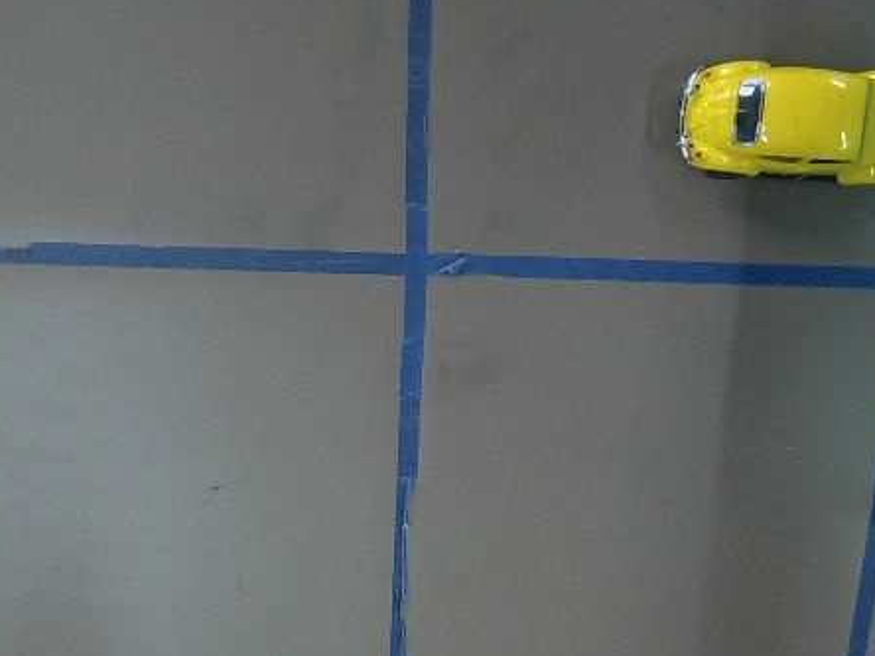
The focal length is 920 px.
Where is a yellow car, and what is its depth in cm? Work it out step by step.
Pixel: (753, 119)
Opposite edges: (800, 175), (807, 67)
Size in the image = √((807 − 800)² + (175 − 67)²) = 108 px
Actual size ≈ 4.4 cm
Depth = focal length × actual size ÷ size in the image = 920 × 4.4 ÷ 108 = 37.5 cm
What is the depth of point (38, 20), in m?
0.397
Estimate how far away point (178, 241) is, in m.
0.421
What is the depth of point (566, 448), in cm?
45.1
